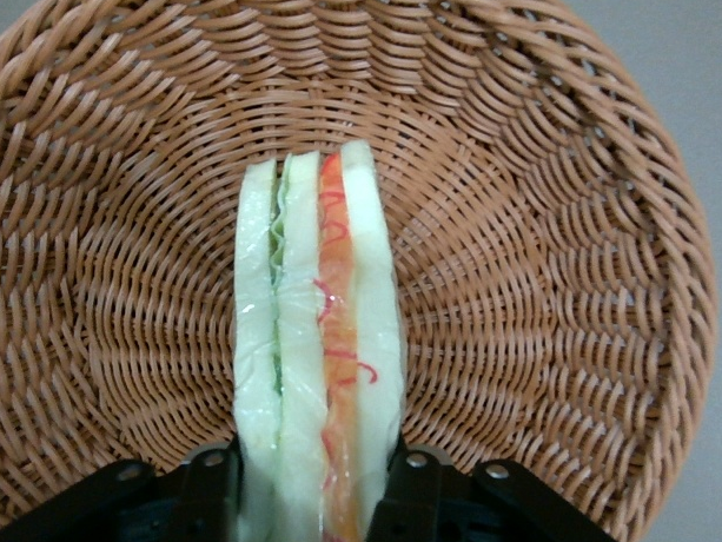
Question: Camera-to-pixel 8,457 range? Roughly is fine.
Answer: ~7 inches

Question: Work out how far pixel 372,213 is from the camera's viewpoint. Roughly is fine.
Answer: ~6 inches

Question: depth of pixel 19,198
Roughly is fine.
Answer: ~7 inches

Question: Tell me the distance between the camera and pixel 714,404. Roughly is fine.
Answer: ~9 inches

Question: What is the distance between the camera and pixel 283,119? Roughly is fine.
Answer: ~7 inches

Question: Work out how far pixel 212,87 is from the camera's viewpoint. Roughly is fine.
Answer: ~7 inches

Question: How far would I have to move to get from pixel 8,457 to pixel 212,87 in a straight line? Roughly is fine.
Answer: ~7 inches

